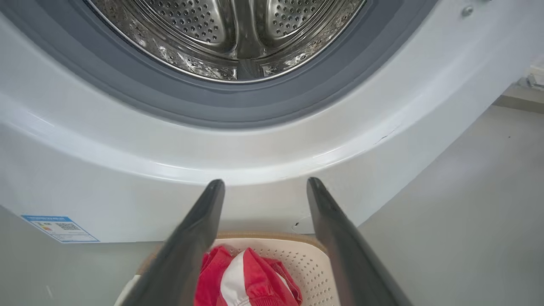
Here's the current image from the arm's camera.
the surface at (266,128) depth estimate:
10.0 inches
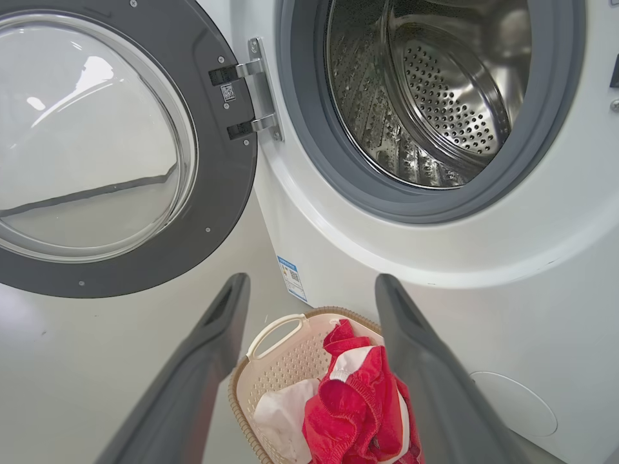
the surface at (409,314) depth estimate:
3.3 inches
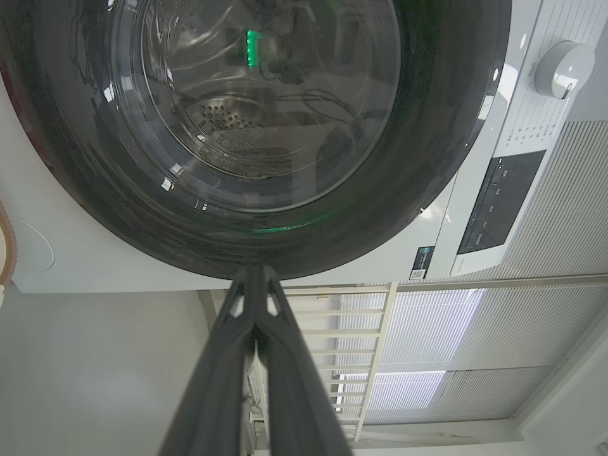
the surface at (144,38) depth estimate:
12.7 inches
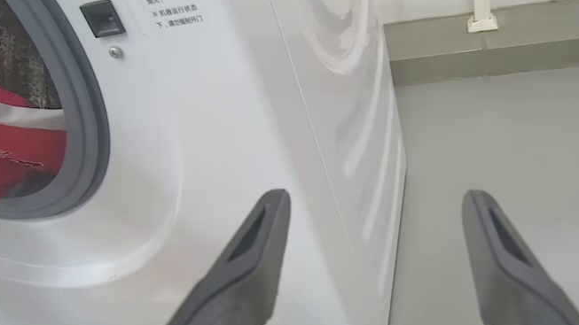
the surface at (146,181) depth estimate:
15.3 inches
